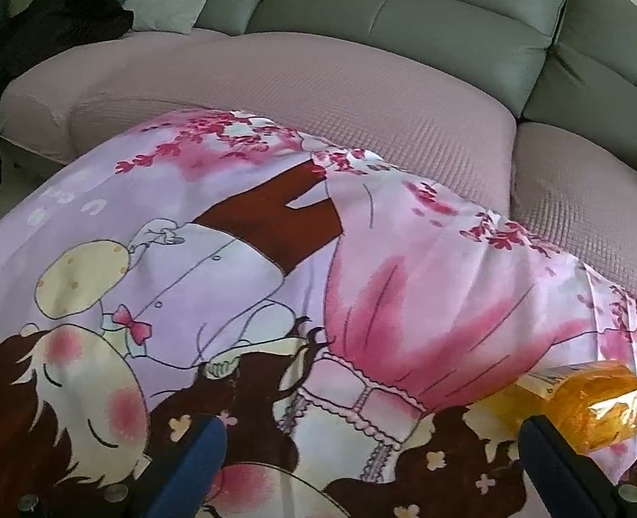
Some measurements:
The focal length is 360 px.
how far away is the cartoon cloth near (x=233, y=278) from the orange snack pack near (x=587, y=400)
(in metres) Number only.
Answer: 0.187
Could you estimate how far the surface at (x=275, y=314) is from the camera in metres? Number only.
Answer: 0.182
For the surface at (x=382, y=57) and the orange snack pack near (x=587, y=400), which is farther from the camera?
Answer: surface at (x=382, y=57)
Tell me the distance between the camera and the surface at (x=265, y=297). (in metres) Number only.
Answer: 0.187
